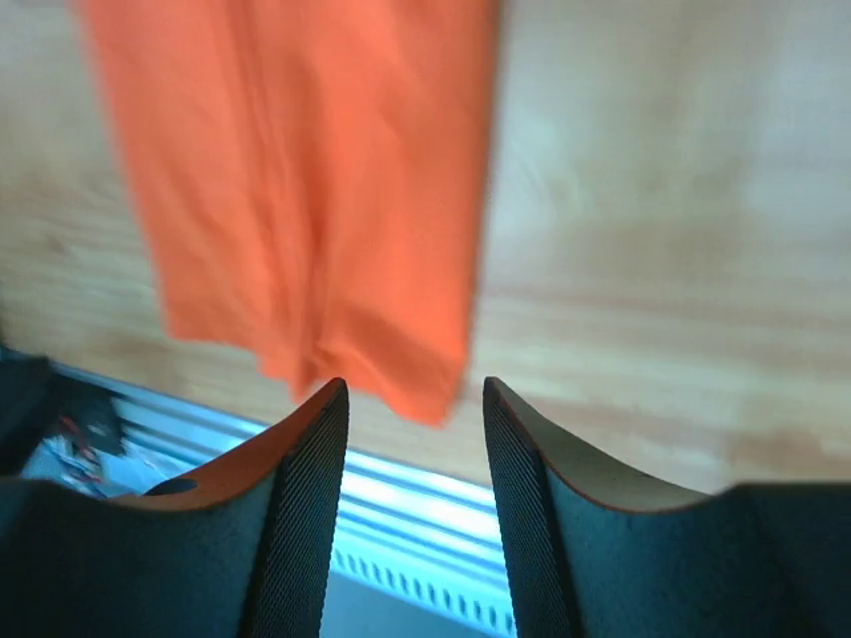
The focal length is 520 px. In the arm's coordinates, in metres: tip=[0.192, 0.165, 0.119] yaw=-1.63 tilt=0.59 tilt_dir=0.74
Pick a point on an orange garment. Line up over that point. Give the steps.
Orange garment: at (302, 138)
Where the gripper would land: (520, 265)
Error right in the picture: about -0.109 m
Error up in the picture: about 0.051 m
Picture right, in the arm's axes = (cos(yaw), sin(yaw)) = (cos(-1.63), sin(-1.63)) = (-0.059, -0.998)
Picture up, in the arm's axes = (-sin(yaw), cos(yaw)) = (0.998, -0.059)
Move = error right * picture right + error up * picture up = -0.109 * (-0.059, -0.998) + 0.051 * (0.998, -0.059) = (0.057, 0.106) m
Target = tip + move = (0.192, 0.165) + (0.057, 0.106) = (0.249, 0.271) m
Length of the move = sqrt(0.057^2 + 0.106^2) = 0.120 m
Lined up already (within 0.02 m)? 0.120 >= 0.02, so no
